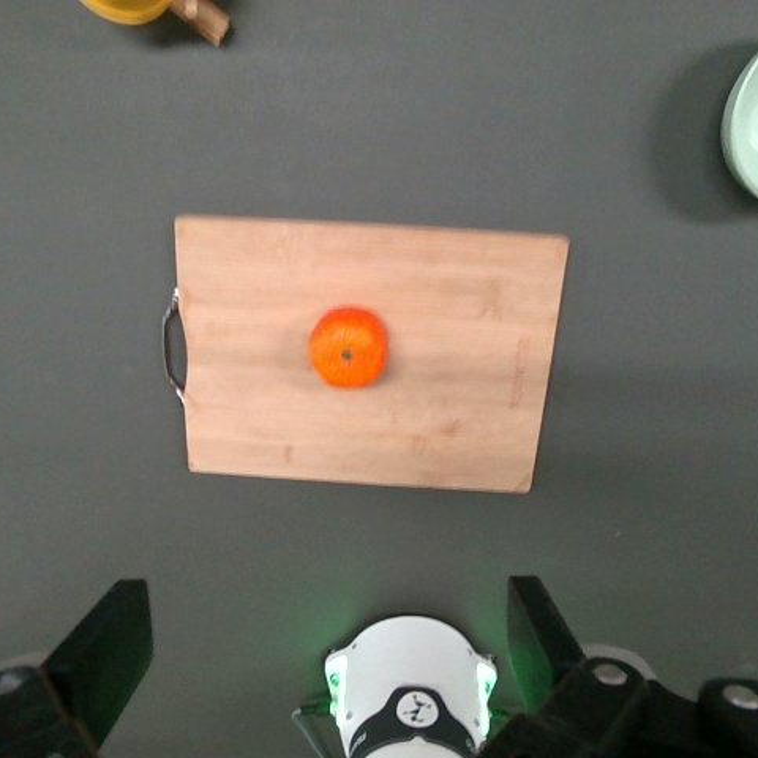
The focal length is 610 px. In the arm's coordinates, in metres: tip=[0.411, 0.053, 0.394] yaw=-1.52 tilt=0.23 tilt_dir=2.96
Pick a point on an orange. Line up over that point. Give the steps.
Orange: at (349, 340)
Going straight down, the gripper lands at: (379, 327)
Gap right in the image ≈ -0.022 m
Gap up in the image ≈ -0.005 m
Image right, in the arm's axes = (cos(yaw), sin(yaw)) = (cos(-1.52), sin(-1.52)) = (0.051, -0.999)
Image up, in the arm's axes = (-sin(yaw), cos(yaw)) = (0.999, 0.051)
Move = gap right × image right + gap up × image up = -0.022 × (0.051, -0.999) + (-0.005) × (0.999, 0.051) = (-0.006, 0.022) m
Target = tip + move = (0.411, 0.053) + (-0.006, 0.022) = (0.405, 0.075) m
Length of the move = √((-0.006)² + 0.022²) = 0.023 m
Already lined up (within 0.02 m)? 0.023 ≥ 0.02, so no
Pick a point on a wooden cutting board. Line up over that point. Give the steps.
Wooden cutting board: at (465, 299)
Going straight down, the gripper lands at: (379, 327)
Gap right in the image ≈ 0.073 m
Gap up in the image ≈ 0.017 m
Image right, in the arm's axes = (cos(yaw), sin(yaw)) = (cos(-1.52), sin(-1.52)) = (0.051, -0.999)
Image up, in the arm's axes = (-sin(yaw), cos(yaw)) = (0.999, 0.051)
Move = gap right × image right + gap up × image up = 0.073 × (0.051, -0.999) + 0.017 × (0.999, 0.051) = (0.021, -0.072) m
Target = tip + move = (0.411, 0.053) + (0.021, -0.072) = (0.432, -0.019) m
Length of the move = √(0.021² + (-0.072)²) = 0.075 m
Already lined up (within 0.02 m)? 0.075 ≥ 0.02, so no
